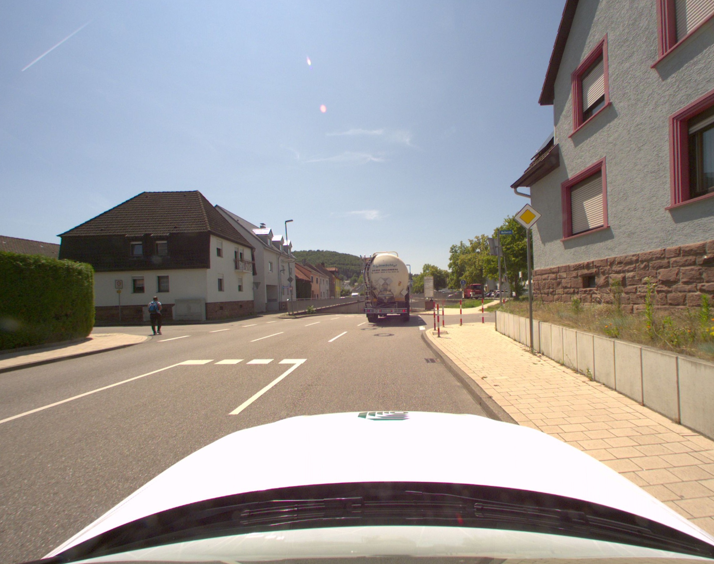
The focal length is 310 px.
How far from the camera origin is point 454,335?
9.92 meters

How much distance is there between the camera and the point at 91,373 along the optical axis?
6.89 m

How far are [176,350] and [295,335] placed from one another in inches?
162

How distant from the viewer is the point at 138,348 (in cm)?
1027

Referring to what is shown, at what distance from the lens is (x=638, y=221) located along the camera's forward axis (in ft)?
20.8

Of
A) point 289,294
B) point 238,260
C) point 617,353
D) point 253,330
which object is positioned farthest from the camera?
point 289,294

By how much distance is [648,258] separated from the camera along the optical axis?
605 centimetres

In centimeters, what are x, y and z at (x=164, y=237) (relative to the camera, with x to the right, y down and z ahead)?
(-1450, -327, 2474)

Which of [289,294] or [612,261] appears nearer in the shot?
[612,261]

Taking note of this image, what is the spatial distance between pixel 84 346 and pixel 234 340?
422cm

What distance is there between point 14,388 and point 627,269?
12304 mm

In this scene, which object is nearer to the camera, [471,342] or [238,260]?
[471,342]

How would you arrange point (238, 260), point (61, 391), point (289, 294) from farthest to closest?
point (289, 294) > point (238, 260) > point (61, 391)

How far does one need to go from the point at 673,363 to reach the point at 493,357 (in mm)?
3558

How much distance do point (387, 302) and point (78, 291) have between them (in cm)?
1228

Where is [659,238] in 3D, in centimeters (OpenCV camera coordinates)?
(611, -87, 582)

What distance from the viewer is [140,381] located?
5988 millimetres

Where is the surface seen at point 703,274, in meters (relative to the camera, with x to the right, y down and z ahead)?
(6.02, -0.13, 4.93)

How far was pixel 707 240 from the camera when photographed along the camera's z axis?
4.92 meters

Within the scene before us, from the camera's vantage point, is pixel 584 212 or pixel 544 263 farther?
pixel 544 263

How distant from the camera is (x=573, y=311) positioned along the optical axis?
20.6 ft

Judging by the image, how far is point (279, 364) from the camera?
7.03 metres

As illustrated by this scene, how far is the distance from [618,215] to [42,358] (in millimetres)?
14414
